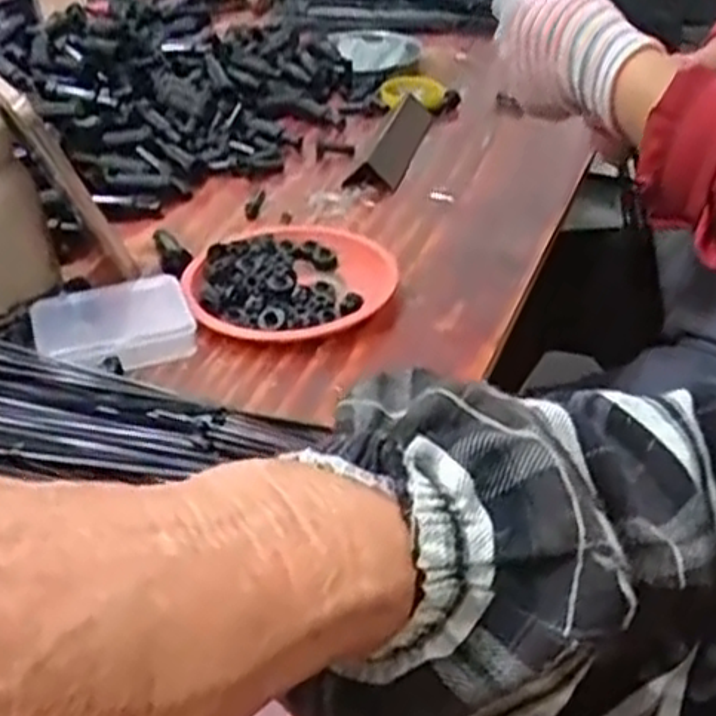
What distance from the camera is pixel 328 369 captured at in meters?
0.642

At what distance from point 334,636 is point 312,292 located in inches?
20.56

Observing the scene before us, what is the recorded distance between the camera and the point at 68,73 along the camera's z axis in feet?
3.129

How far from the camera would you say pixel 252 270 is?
0.709 m

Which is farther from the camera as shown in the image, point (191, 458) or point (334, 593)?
point (191, 458)

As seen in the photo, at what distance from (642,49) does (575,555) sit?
467 millimetres

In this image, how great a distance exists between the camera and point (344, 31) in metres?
1.200

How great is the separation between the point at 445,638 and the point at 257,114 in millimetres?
831

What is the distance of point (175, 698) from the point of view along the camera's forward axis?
0.162 meters

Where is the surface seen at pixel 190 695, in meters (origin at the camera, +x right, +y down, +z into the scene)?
(-0.030, 0.060, 0.163)

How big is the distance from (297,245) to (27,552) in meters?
0.619

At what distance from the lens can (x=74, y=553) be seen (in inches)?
6.63

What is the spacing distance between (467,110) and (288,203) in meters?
0.368

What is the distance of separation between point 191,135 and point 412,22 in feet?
1.330

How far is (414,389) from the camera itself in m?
0.253

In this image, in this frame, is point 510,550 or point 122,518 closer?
point 122,518

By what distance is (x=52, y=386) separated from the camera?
1.948 feet

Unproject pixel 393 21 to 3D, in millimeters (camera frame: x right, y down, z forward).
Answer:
(45, -422, 1225)

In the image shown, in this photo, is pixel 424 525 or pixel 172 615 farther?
pixel 424 525

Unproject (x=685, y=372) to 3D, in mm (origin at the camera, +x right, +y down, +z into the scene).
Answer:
(304, 14, 870)

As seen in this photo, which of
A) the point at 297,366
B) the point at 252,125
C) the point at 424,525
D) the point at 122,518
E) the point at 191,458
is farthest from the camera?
the point at 252,125

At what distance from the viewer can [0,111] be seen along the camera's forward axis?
0.650 meters

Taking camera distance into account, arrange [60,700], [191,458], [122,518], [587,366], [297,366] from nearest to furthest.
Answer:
[60,700] < [122,518] < [191,458] < [297,366] < [587,366]
